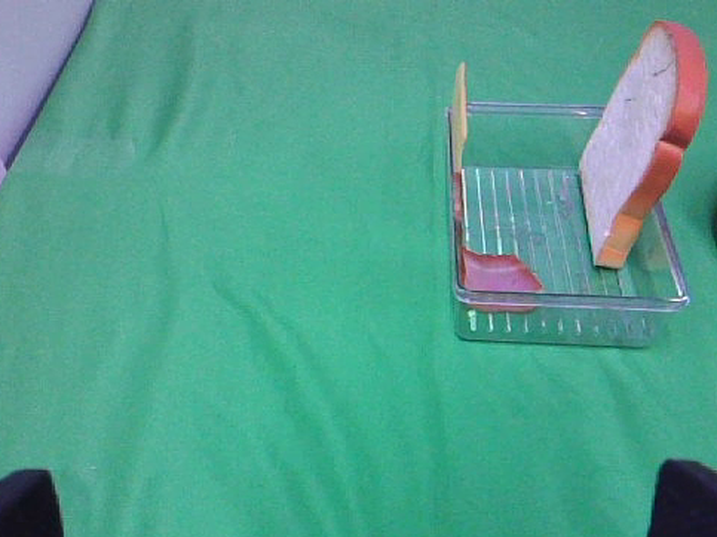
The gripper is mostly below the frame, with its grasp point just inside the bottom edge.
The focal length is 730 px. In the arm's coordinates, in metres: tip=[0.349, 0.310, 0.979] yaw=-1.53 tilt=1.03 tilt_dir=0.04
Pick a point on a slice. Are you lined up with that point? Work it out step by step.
Slice: at (630, 163)
Spot straight below the gripper: below the picture
Offset right in the picture ≈ 0.177 m
Offset up in the picture ≈ 0.313 m
Picture right, in the arm's axes = (cos(yaw), sin(yaw)) = (cos(-1.53), sin(-1.53)) = (0.041, -0.999)
Picture up, in the arm's axes = (-sin(yaw), cos(yaw)) = (0.999, 0.041)
Move = offset right × picture right + offset up × picture up = 0.177 × (0.041, -0.999) + 0.313 × (0.999, 0.041) = (0.320, -0.164) m
New position = tip + move = (0.349, 0.310) + (0.320, -0.164) = (0.669, 0.146) m
Distance to move = √(0.320² + (-0.164)²) = 0.360 m
Lined up (within 0.02 m)? 0.360 ≥ 0.02, so no
